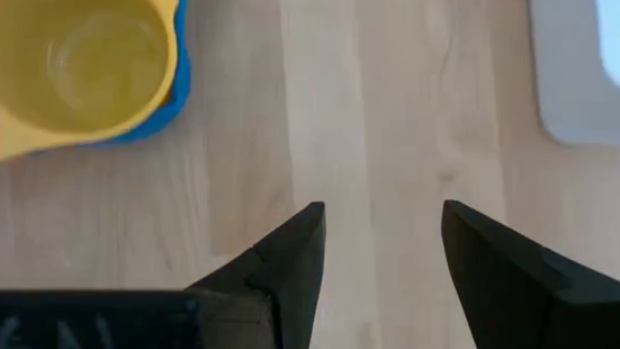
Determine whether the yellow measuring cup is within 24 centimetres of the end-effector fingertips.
yes
